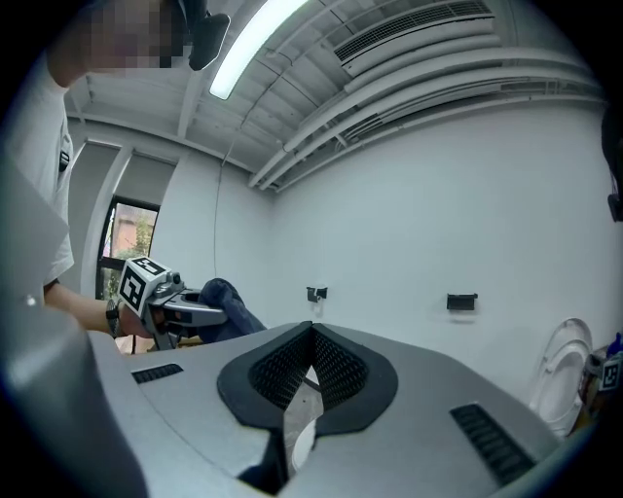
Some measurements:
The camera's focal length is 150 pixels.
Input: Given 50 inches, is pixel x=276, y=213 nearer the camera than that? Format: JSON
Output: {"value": false}
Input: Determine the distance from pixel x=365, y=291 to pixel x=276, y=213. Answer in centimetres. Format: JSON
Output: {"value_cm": 171.8}
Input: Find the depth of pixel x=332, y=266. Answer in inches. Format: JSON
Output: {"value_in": 52.3}
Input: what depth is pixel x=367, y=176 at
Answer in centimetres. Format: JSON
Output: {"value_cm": 123.8}
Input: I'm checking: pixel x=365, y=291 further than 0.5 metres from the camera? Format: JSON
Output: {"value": true}
